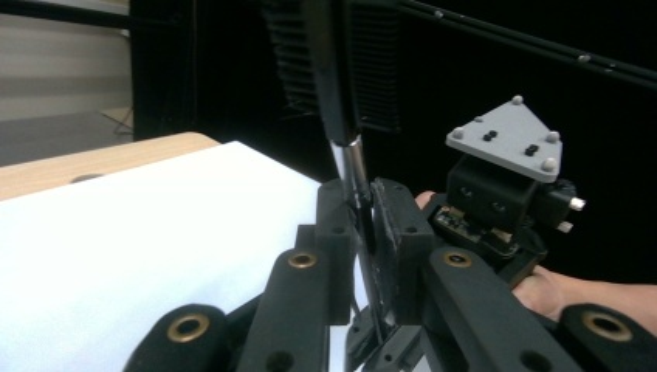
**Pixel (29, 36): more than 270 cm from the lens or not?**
No.

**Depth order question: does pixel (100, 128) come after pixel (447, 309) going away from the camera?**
Yes.

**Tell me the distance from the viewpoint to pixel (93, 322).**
Around 25.5 cm.

